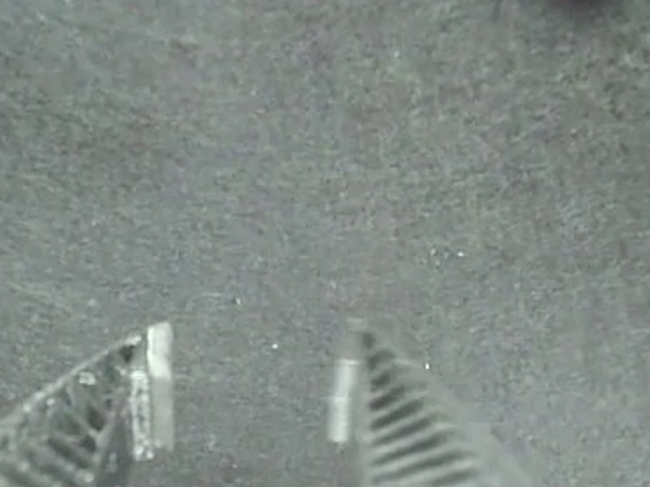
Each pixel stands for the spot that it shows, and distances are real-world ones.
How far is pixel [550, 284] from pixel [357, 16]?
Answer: approx. 7.1 centimeters
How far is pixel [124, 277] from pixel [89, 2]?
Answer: approx. 5.7 centimeters
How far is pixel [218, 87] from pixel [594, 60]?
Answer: approx. 7.5 centimeters
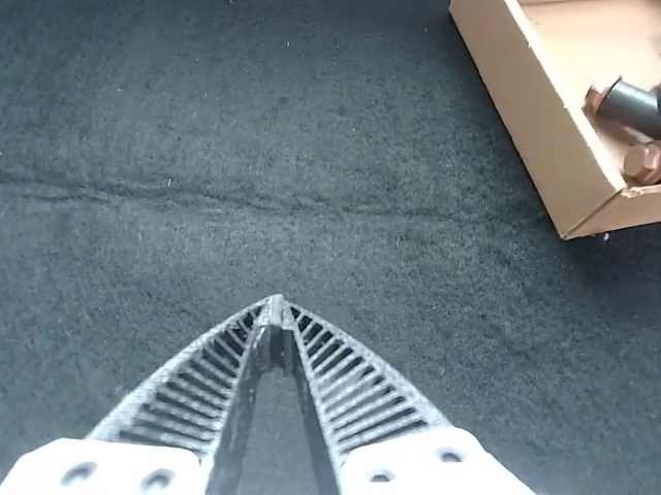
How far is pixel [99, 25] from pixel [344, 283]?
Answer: approx. 18.3 centimeters
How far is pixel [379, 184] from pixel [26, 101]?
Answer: approx. 16.6 centimeters
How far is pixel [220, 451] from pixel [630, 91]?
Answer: approx. 24.4 centimeters
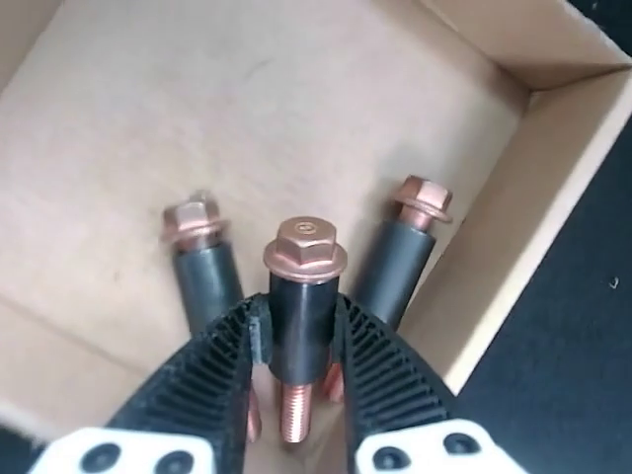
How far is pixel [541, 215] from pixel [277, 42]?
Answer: approx. 9.8 centimeters
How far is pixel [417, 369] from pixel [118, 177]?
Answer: approx. 11.1 centimeters
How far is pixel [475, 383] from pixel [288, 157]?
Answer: approx. 11.4 centimeters
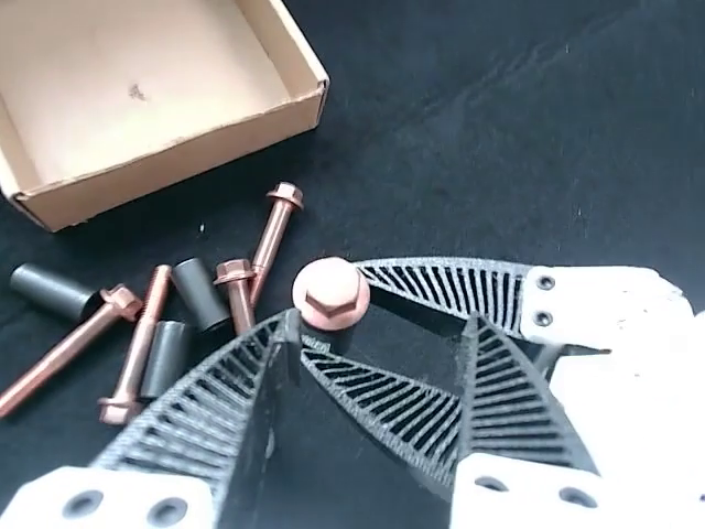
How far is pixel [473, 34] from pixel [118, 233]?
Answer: approx. 26.4 centimeters
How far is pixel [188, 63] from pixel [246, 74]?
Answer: approx. 3.2 centimeters
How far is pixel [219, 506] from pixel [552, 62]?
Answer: approx. 36.7 centimeters
